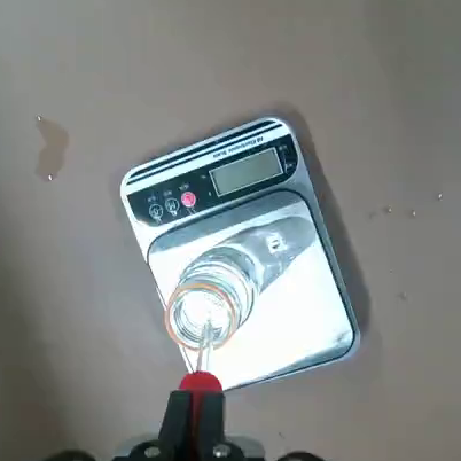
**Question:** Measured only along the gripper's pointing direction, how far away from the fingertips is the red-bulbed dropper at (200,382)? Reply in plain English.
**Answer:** The gripper's remaining advance to be level with the red-bulbed dropper at (200,382) is 0.2 in.

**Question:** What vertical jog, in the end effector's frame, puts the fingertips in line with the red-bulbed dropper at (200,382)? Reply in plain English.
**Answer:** The vertical component of the red-bulbed dropper at (200,382)'s offset from the gripper axis, in the wrist image, is 0.4 in up.

